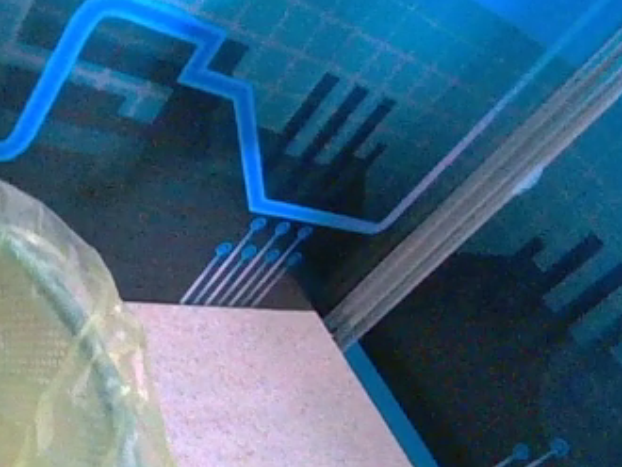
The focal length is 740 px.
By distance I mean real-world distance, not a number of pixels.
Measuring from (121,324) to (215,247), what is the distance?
485mm

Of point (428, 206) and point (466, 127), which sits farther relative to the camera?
point (428, 206)

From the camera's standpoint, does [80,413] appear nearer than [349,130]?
Yes

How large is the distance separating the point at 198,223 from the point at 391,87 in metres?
0.21

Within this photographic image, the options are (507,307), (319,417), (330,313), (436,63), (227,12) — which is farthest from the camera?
(330,313)

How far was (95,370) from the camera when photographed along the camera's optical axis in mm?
237

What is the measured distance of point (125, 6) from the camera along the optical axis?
19.04 inches

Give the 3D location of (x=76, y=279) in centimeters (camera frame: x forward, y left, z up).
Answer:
(25.6, 8.4, -1.6)

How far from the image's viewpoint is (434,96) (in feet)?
2.42

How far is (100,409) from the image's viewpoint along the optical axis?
0.748 ft

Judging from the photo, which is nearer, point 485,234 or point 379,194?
point 379,194

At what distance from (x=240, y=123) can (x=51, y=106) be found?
17.0 centimetres

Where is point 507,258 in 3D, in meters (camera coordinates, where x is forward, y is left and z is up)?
(0.880, -0.221, -0.031)

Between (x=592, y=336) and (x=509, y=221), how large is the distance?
157 millimetres

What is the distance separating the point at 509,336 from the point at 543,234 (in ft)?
0.39

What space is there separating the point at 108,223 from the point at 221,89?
0.504ft

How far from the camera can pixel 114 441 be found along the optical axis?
219mm

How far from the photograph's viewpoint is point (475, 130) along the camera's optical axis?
820mm

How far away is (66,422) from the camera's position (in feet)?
0.75

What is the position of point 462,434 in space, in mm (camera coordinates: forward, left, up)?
(886, -177, -238)

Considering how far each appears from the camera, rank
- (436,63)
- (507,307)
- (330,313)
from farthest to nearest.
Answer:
(330,313) → (507,307) → (436,63)

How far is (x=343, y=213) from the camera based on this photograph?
31.94 inches

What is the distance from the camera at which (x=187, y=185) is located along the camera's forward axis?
0.65 metres
